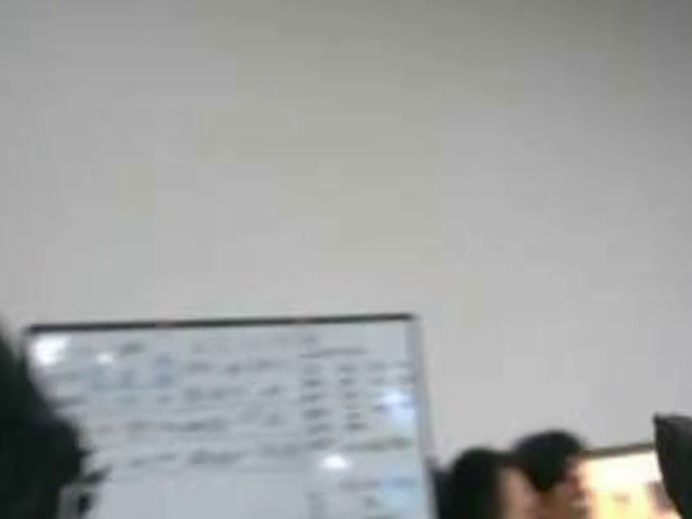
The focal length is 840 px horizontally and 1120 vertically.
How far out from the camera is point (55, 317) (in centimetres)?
252.2

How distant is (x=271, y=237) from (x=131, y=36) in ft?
2.350

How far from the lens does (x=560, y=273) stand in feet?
12.695

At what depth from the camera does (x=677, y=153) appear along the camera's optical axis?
4524 millimetres

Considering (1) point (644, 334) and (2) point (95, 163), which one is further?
(1) point (644, 334)

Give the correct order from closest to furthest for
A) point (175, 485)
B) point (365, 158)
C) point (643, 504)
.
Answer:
point (643, 504), point (175, 485), point (365, 158)

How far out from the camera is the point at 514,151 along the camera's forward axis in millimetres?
3871

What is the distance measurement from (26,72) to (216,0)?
77.2cm

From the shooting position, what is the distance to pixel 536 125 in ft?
13.065

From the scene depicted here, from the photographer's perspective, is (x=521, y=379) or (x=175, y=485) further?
(x=521, y=379)

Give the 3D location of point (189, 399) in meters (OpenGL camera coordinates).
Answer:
(-0.497, -0.337, -2.602)

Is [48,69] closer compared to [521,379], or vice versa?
[48,69]

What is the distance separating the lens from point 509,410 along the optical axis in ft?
11.569

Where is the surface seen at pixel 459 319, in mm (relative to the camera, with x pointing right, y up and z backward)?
(457, -194, -3480)

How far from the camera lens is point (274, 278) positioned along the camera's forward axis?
302.4 centimetres

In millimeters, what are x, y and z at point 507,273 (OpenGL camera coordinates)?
(680, -58, -3685)

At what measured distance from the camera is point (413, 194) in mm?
3489

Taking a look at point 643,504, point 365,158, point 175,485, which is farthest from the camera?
point 365,158

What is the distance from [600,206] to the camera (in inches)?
161.99

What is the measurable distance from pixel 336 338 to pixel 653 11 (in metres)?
2.559

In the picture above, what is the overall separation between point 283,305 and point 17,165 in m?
0.991

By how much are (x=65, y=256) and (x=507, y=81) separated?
2172 mm

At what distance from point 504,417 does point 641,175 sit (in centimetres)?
137.4
